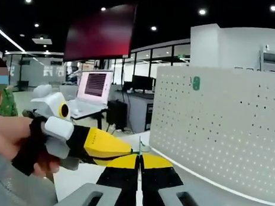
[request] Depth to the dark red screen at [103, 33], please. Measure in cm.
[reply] 63.1 cm
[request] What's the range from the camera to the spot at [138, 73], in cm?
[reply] 518.4 cm
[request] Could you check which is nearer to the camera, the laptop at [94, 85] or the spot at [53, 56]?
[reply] the laptop at [94, 85]
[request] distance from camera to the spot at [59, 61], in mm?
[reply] 4832 mm
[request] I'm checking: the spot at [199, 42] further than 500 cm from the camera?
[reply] no
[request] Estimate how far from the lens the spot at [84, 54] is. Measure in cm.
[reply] 70.5 cm
